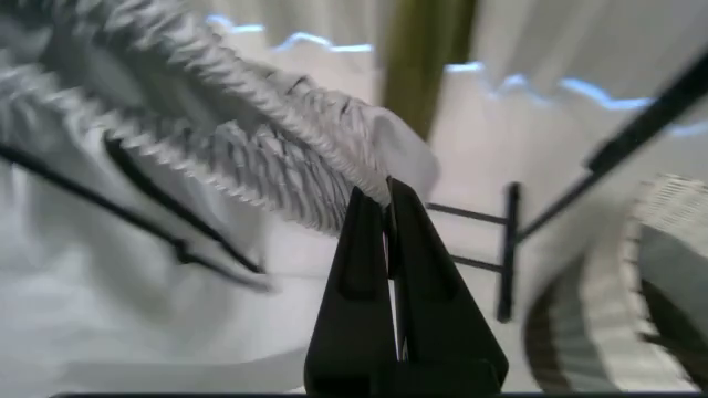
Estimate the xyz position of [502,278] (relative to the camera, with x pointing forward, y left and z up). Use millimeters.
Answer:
(980, -427, -228)

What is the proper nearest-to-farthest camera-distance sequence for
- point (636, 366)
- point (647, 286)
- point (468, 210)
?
1. point (636, 366)
2. point (647, 286)
3. point (468, 210)

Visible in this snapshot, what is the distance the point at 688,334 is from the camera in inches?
30.11

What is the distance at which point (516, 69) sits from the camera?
1.197 metres

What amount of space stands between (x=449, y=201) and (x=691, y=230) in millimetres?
548

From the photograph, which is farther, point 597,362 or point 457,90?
point 457,90

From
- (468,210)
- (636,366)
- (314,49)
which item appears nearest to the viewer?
(636,366)

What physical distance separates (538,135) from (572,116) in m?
0.141

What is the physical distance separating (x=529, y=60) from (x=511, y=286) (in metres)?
0.738

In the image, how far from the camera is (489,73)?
1244 millimetres

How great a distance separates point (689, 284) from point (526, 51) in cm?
77.7

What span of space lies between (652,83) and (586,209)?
0.465 m

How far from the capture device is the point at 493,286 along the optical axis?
0.983 meters

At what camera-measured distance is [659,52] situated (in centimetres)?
100.2

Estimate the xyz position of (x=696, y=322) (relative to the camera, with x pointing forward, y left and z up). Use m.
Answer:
(0.752, -0.752, -0.275)

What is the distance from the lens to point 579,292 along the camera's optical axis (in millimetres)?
672

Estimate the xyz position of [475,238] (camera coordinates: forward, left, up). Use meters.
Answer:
(1.036, -0.368, -0.123)

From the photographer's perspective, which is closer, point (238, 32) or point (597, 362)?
point (597, 362)

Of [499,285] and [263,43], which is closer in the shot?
[499,285]

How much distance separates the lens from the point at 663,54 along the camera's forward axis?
3.287 ft

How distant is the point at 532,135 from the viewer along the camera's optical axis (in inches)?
44.92

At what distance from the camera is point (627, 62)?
105.3 cm

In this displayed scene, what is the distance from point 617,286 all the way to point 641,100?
3.083 feet
